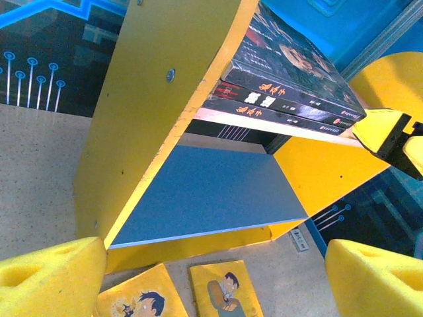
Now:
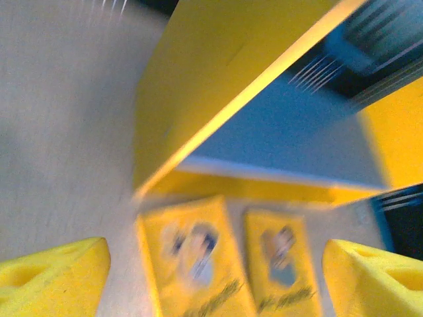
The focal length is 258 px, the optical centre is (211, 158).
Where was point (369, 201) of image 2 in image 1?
[303, 226]
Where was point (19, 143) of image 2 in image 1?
out of view
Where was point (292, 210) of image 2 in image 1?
[234, 254]
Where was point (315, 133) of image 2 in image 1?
[232, 188]
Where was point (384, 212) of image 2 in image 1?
[320, 233]
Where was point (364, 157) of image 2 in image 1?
[280, 196]
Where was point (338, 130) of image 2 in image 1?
[253, 179]
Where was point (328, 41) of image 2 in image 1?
hidden
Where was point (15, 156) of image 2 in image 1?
out of view
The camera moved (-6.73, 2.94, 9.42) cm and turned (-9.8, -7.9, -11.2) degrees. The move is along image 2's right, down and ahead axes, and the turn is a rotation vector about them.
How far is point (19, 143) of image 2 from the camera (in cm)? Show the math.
In image 1: out of view, so can't triangulate
Depth by eye ≈ 33.0 cm
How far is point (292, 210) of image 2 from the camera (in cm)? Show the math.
In image 1: (234, 254)
Lens distortion: small
With the camera's turn undone = (234, 254) rotated by (9.8, 7.9, 11.2) degrees = (254, 214)
Shift in x = 254 - 292 = -38 px
Pixels from centre = 254 - 211 = 43 px
Depth = (focal length * move right - pixels from centre * move ahead) / shift = (258 * (-6.73) - 43 * 9.42) / (-38) = (-1736.34 - 405.06) / (-38) = -2141.4 / (-38) = 56.4 cm
